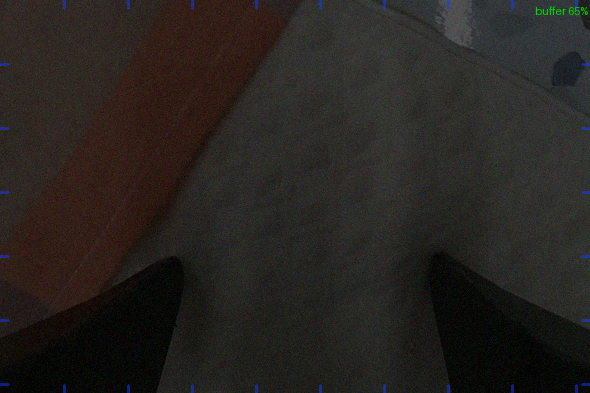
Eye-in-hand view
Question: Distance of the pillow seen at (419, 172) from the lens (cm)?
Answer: Looks like 14.6 centimetres.

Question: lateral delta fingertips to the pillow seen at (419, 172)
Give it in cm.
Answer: Probably 3.6 centimetres to the right.

